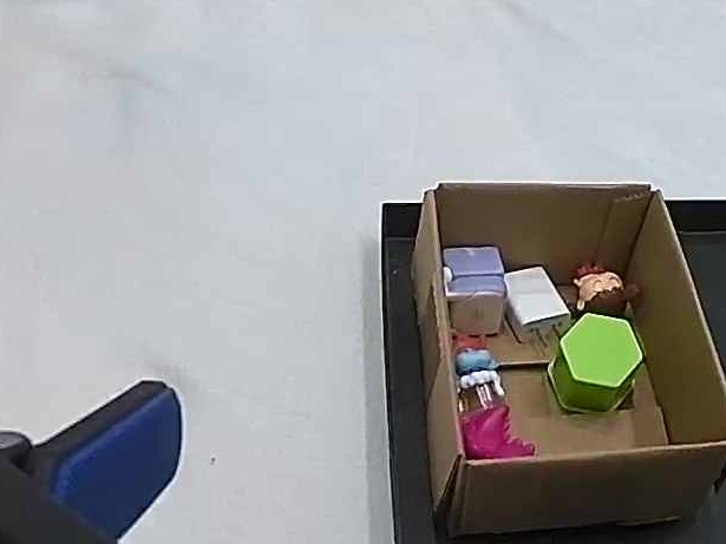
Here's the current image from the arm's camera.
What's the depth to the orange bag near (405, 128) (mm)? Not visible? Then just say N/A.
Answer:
N/A
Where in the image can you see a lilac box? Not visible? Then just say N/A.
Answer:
(475, 283)
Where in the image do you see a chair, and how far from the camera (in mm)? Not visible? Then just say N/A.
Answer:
N/A
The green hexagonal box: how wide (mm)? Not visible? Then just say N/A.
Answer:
47 millimetres
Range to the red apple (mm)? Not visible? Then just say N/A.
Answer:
N/A
